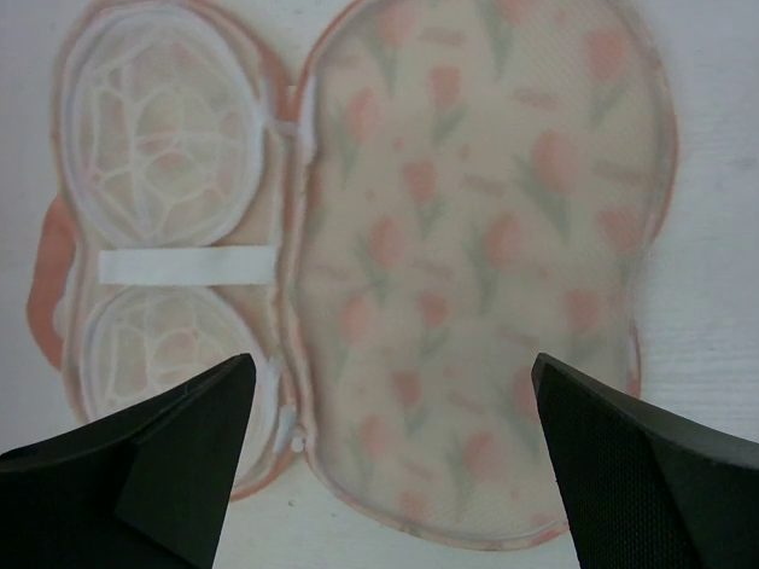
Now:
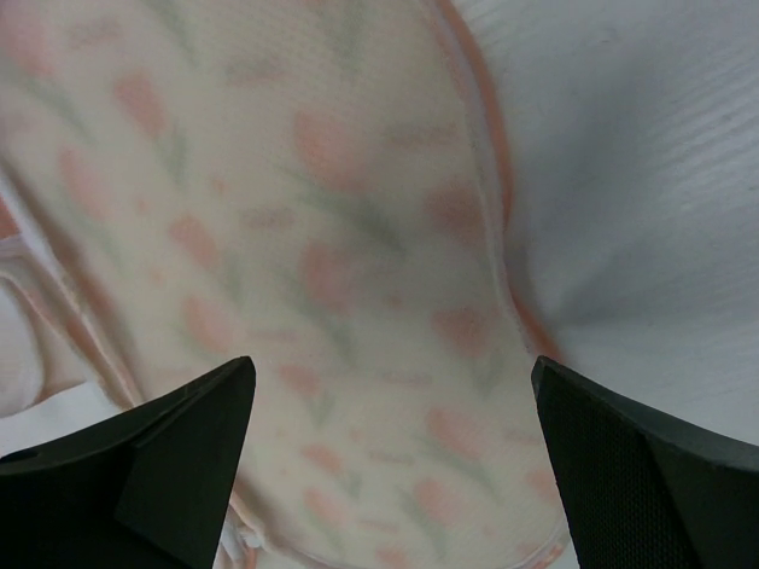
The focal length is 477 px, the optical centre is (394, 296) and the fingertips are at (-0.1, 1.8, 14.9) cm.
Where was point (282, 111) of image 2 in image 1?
[539, 126]
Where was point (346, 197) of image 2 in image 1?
[549, 192]
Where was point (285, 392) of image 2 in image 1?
[414, 317]
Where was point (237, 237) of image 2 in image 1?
[453, 189]
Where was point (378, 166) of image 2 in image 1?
[581, 181]
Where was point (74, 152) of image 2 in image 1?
[373, 95]
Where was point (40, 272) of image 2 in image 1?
[297, 152]
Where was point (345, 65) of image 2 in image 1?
[594, 117]
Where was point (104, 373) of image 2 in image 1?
[285, 244]
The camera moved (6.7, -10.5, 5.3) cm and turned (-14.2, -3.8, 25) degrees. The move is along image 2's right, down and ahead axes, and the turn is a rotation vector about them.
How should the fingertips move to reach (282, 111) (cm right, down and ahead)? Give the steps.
Match in image 1: (539, 126)
Lens distortion: small
With the camera's turn undone = (539, 126) rotated by (14.2, 3.8, -25) degrees = (469, -89)
Shift in y = -89 - 111 = -200 px
Pixels from centre = -89 - 296 = -385 px
Depth = (focal length * move down - pixels from centre * move ahead) / shift = (477 * (-10.5) - (-385) * 5.3) / (-200) = (-5008.5 - (-2040.5)) / (-200) = -2968 / (-200) = 14.8 cm
Right of the camera = (x - centre x) * depth / focal length = (282 - 394) * 14.8 / 477 = -3.5 cm
Down from the camera = (y - centre y) * depth / focal length = (111 - 296) * 14.8 / 477 = -5.7 cm
From the fingertips = (right, down, depth) - fingertips = (-3.5, -5.7, 14.8) - (-0.1, 1.8, 14.9) = (-3.4, -7.5, -0.1) cm
Is that point where the fingertips would close? no
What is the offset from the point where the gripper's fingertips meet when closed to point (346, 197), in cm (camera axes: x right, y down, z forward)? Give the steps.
Match in image 1: (549, 192)
Lens distortion: small
With the camera's turn undone = (549, 192) rotated by (14.2, 3.8, -25) degrees = (509, -16)
Shift in y = -16 - 197 = -213 px
Pixels from centre = -16 - 296 = -312 px
Depth = (focal length * move down - pixels from centre * move ahead) / shift = (477 * (-10.5) - (-312) * 5.3) / (-213) = (-5008.5 - (-1653.6)) / (-213) = -3354.9 / (-213) = 15.8 cm
Right of the camera = (x - centre x) * depth / focal length = (346 - 394) * 15.8 / 477 = -1.6 cm
Down from the camera = (y - centre y) * depth / focal length = (197 - 296) * 15.8 / 477 = -3.3 cm
From the fingertips = (right, down, depth) - fingertips = (-1.6, -3.3, 15.8) - (-0.1, 1.8, 14.9) = (-1.5, -5.1, 0.9) cm
Is that point where the fingertips would close? no
